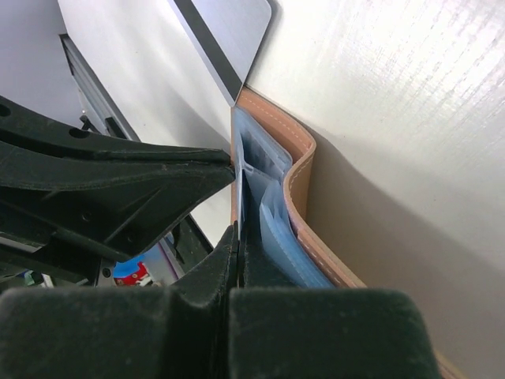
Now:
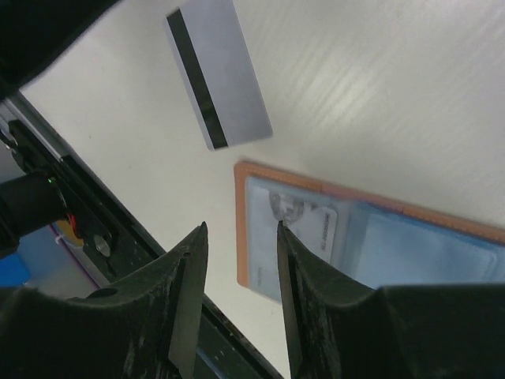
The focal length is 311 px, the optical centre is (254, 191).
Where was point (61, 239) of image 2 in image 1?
hidden
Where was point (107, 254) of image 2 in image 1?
[172, 241]
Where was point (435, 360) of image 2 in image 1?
on the gripper
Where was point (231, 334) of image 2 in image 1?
hidden
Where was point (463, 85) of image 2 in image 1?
out of view
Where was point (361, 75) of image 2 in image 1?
out of view
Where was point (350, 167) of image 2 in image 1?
[344, 117]
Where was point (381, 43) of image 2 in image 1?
out of view
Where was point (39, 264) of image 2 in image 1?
hidden
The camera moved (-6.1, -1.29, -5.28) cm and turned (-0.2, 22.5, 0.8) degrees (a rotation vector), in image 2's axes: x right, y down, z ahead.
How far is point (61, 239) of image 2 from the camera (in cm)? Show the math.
In image 1: hidden, so can't triangulate
Estimated depth ≈ 44.5 cm
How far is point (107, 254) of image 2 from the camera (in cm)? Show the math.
In image 1: (172, 241)
Lens distortion: small
Corrected for the turn = (172, 241) rotated by (0.2, -22.5, -0.8) degrees = (18, 253)
Shift in x = 18 − 107 = -89 px
Pixels from centre = 18 − 254 = -236 px
Depth = (focal length × move right − pixels from centre × move ahead) / shift = (311 × (-6.1) − (-236) × (-5.28)) / (-89) = (-1897.1 − 1246.08) / (-89) = -3143.18 / (-89) = 35.3 cm
